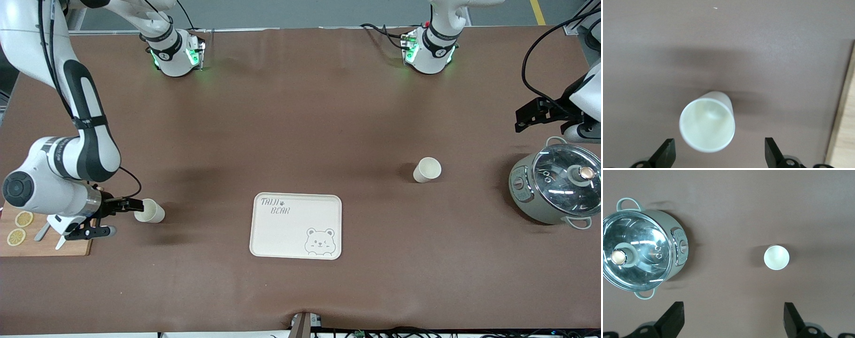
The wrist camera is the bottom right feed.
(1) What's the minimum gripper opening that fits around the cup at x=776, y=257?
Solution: 7.7 cm
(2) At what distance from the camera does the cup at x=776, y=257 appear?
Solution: 54.2 cm
